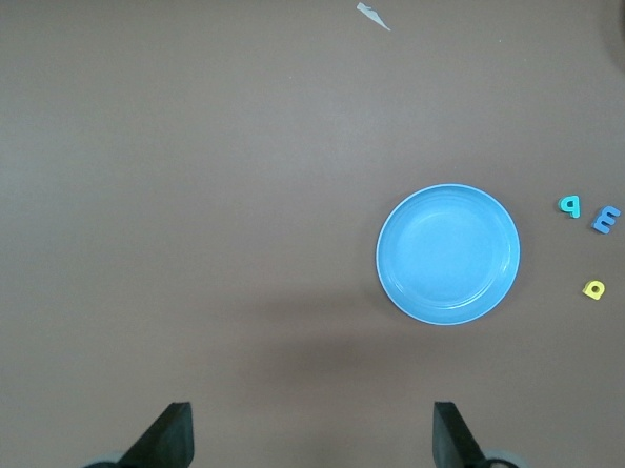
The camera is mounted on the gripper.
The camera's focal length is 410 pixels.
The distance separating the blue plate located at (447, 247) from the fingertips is 17.7 in.
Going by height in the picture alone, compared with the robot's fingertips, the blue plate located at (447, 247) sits higher.
